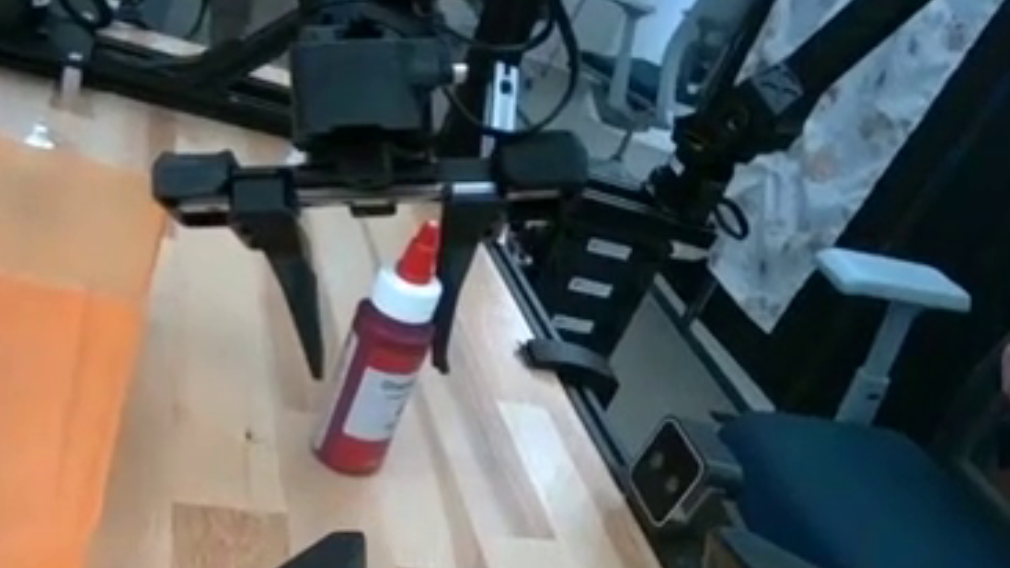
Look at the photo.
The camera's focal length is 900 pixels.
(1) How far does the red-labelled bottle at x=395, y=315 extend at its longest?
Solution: Approx. 120 mm
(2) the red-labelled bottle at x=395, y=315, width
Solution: Approx. 33 mm
